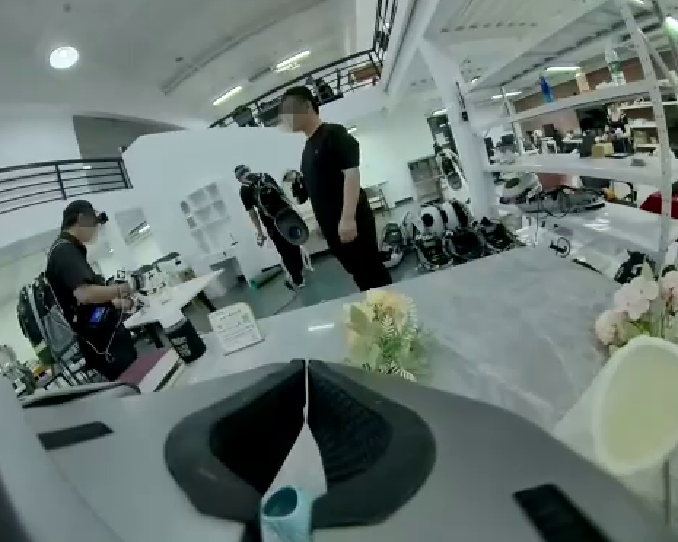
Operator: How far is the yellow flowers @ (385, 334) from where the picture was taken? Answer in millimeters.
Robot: Somewhere near 314 millimeters.
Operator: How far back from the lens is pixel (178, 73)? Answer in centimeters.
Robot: Around 387 centimeters.
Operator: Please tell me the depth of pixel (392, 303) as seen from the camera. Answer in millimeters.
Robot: 351 millimeters, roughly.
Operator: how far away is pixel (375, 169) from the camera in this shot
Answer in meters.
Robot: 5.28 meters, roughly.
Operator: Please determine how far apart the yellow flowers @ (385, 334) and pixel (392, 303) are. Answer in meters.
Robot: It's about 0.06 meters.
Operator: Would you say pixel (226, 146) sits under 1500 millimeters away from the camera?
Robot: No
